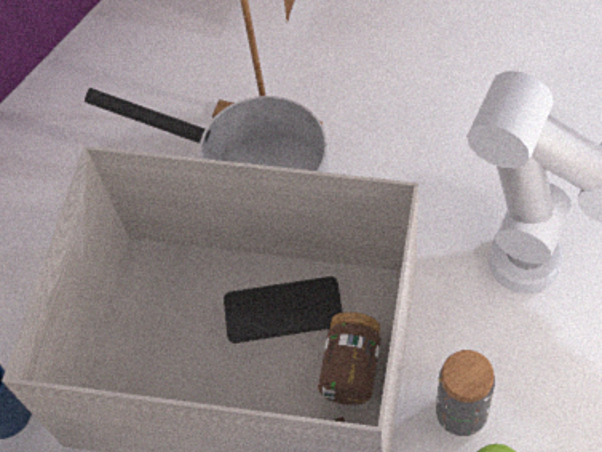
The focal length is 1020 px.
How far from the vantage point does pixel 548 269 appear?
1.304 meters

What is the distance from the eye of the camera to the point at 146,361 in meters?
1.325

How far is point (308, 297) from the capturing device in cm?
134.1

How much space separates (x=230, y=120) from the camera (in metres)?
1.423

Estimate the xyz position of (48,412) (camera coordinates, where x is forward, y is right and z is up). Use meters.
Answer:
(1.164, -0.281, -0.209)

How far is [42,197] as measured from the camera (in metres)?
1.469

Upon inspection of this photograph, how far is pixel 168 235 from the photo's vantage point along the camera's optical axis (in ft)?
4.562

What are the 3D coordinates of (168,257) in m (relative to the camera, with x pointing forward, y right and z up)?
(1.399, -0.178, -0.043)

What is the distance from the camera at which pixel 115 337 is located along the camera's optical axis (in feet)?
4.415

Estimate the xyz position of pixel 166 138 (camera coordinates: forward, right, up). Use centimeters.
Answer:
(150.3, -19.4, 12.8)

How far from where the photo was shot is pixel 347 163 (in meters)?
1.454

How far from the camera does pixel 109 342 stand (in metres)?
1.343
